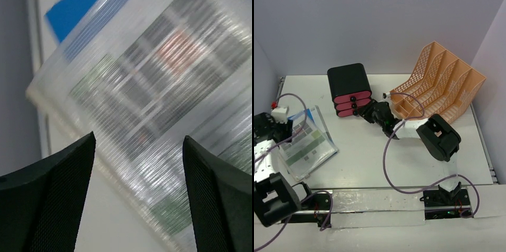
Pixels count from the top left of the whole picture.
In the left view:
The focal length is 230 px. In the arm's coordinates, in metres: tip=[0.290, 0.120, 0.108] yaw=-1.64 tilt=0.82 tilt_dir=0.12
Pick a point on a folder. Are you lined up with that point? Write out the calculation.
Folder: at (183, 69)
Spot straight below the gripper: (158, 122)
Error right in the picture ≈ 0.023 m
Error up in the picture ≈ 0.054 m
Picture right, in the arm's axes = (cos(yaw), sin(yaw)) = (cos(-1.64), sin(-1.64)) = (-0.069, -0.998)
Picture up, in the arm's axes = (-sin(yaw), cos(yaw)) = (0.998, -0.069)
Move = error right × picture right + error up × picture up = 0.023 × (-0.069, -0.998) + 0.054 × (0.998, -0.069) = (0.052, -0.027) m
Goal = tip + move = (0.290, 0.120) + (0.052, -0.027) = (0.342, 0.093) m
Length of the move = √(0.052² + (-0.027)²) = 0.059 m
Lined up (within 0.02 m)? 0.059 ≥ 0.02, so no
